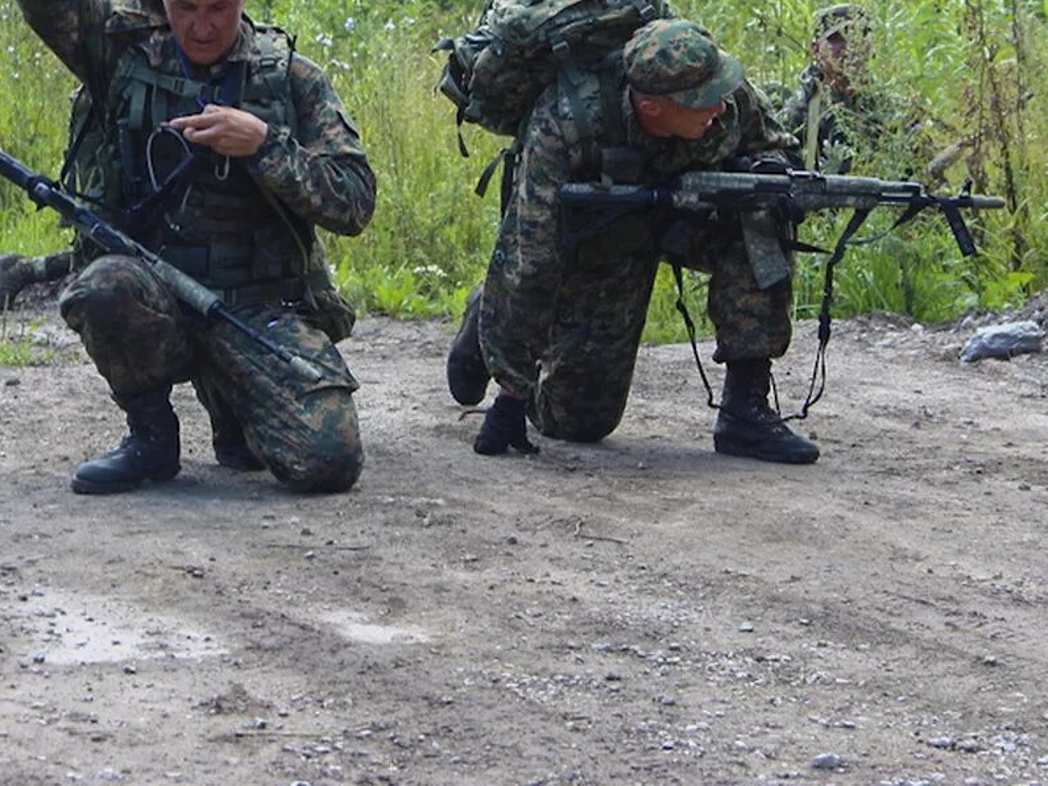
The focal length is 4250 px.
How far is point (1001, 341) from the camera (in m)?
15.993
